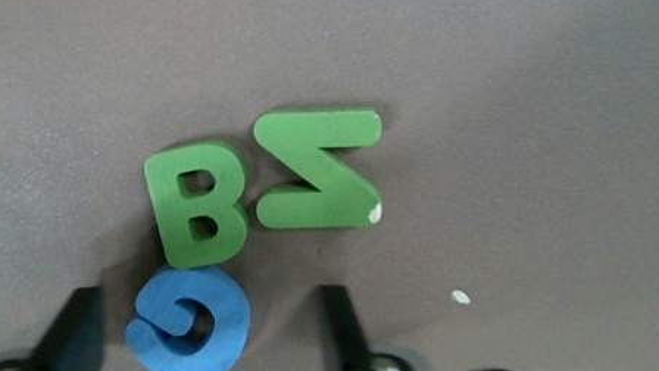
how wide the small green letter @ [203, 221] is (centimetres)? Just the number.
2.2
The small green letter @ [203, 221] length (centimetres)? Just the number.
3.1
